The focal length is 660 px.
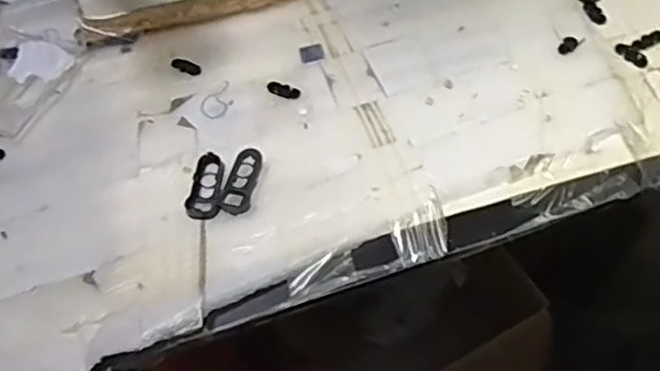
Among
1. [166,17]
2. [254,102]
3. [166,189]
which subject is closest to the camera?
[166,189]

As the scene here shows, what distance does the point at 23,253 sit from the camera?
1.599 ft

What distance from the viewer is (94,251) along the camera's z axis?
47.7 cm

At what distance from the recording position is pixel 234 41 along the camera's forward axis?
0.593 meters

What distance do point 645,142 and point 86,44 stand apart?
0.471m

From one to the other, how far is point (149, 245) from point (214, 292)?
0.067 meters

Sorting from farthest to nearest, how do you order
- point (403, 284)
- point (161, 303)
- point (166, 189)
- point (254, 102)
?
1. point (403, 284)
2. point (254, 102)
3. point (166, 189)
4. point (161, 303)

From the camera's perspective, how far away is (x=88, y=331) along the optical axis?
43.5cm

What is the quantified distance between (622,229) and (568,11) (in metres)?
0.655

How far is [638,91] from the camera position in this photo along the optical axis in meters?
0.493

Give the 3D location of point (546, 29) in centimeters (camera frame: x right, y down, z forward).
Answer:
(18.1, -13.0, 54.1)

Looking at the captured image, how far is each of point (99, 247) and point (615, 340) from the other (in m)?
0.911

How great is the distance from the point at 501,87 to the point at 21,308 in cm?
37.8

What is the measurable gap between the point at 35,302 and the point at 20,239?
2.47 inches

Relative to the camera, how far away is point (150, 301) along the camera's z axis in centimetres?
43.9

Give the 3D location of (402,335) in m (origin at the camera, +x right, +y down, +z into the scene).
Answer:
(0.131, 0.270, 1.166)

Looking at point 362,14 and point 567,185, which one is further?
point 362,14

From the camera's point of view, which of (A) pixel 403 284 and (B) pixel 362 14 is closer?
(B) pixel 362 14

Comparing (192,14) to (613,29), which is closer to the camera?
(613,29)

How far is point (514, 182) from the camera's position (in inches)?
18.11

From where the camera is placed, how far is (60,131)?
54.8 centimetres

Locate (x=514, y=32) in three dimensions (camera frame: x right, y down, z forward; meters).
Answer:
(0.155, -0.128, 0.545)

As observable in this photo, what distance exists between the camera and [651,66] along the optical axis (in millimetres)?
508
